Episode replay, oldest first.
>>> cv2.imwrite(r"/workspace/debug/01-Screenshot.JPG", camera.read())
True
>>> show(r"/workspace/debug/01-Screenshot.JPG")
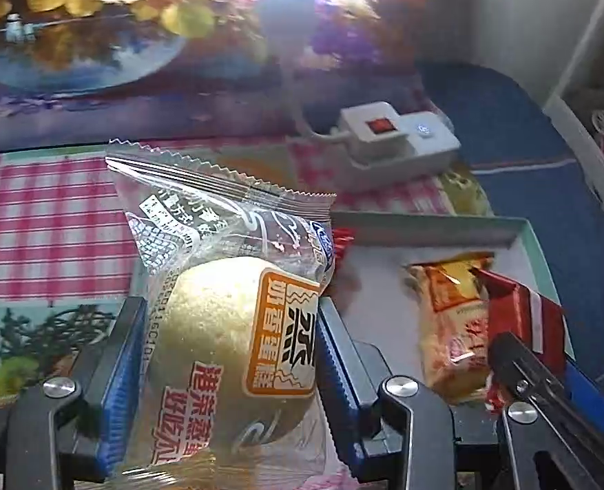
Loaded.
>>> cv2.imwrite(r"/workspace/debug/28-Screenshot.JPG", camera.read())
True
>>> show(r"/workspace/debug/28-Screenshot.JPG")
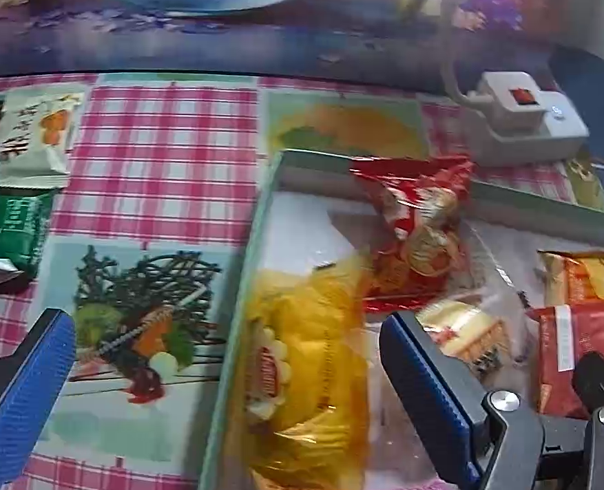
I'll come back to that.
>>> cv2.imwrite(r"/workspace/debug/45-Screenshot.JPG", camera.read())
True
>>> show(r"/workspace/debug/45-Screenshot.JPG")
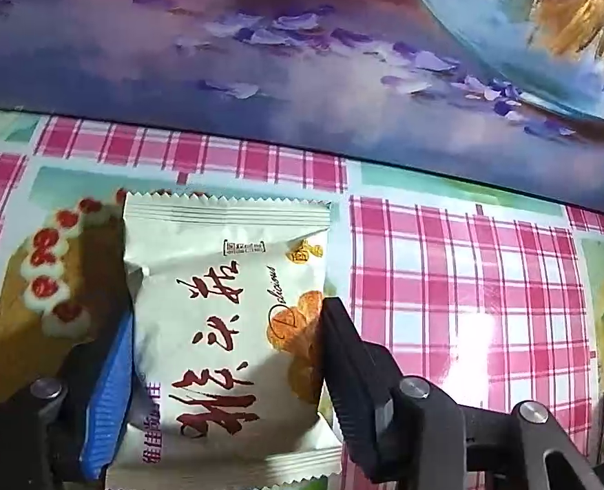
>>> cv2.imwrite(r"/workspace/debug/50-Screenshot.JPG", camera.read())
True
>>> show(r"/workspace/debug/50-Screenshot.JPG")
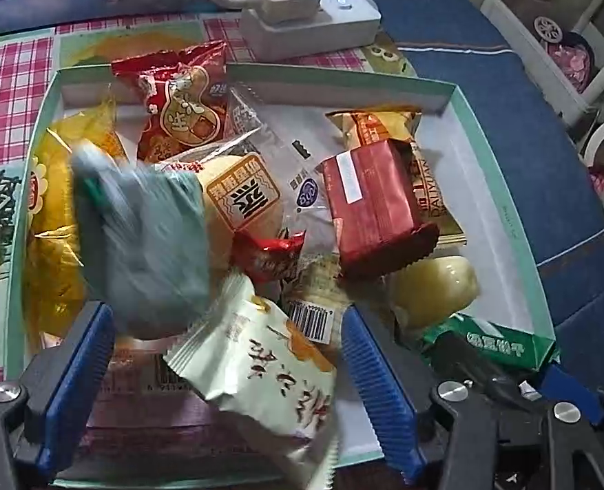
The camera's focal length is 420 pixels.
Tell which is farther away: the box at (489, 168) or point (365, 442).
The box at (489, 168).
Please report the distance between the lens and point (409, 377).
92mm.
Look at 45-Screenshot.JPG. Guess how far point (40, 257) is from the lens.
124mm.
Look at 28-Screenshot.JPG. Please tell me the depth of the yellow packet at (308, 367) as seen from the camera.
162mm.
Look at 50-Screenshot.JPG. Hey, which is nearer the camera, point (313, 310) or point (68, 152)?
Point (68, 152).
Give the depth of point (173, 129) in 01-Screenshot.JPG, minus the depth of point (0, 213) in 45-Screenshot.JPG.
200mm.
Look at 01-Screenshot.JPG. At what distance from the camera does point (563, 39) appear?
466mm.
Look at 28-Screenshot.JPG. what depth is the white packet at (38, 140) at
221mm.
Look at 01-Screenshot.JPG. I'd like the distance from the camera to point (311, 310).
114mm.
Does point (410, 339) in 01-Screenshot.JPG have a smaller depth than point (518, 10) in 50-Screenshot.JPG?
Yes.
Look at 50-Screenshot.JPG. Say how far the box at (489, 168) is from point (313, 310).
175mm.
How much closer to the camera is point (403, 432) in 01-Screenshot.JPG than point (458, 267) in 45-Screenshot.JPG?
86mm.
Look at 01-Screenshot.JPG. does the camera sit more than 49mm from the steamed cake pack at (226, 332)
Yes.
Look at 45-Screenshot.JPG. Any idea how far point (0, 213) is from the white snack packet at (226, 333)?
96mm.
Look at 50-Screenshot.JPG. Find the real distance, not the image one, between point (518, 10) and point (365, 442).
633mm.
